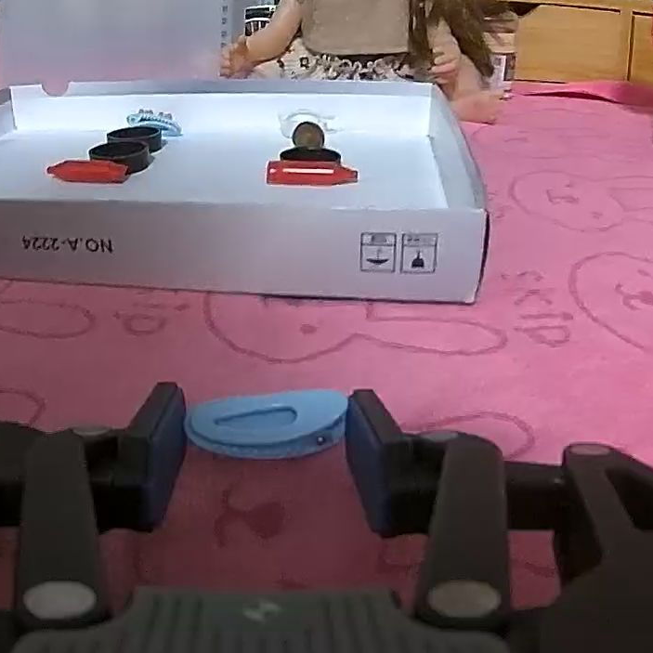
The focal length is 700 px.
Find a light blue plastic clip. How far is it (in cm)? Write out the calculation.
Pixel: (267, 424)
Opposite edges: (265, 394), (270, 459)
Apparent span = √((270 - 265)² + (459 - 394)²) = 65 px
Real span ≈ 1.6 cm
Depth = focal length × real span / apparent span = 700 × 1.6 / 65 = 17.2 cm
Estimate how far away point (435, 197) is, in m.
0.337
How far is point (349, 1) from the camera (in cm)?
51.3
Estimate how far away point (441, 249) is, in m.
0.234
